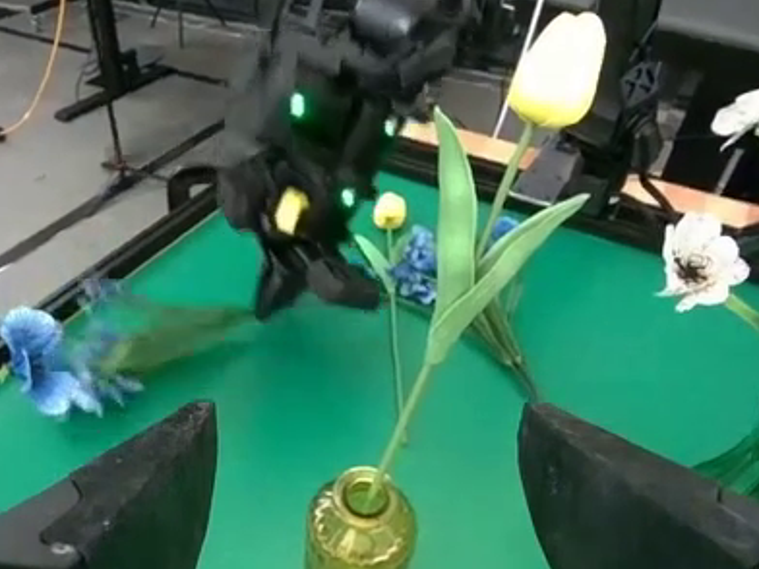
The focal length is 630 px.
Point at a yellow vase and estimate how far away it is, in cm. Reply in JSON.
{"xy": [361, 527], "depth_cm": 32.6}
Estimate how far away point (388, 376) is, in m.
0.525
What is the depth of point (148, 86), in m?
2.995
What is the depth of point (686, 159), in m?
0.867
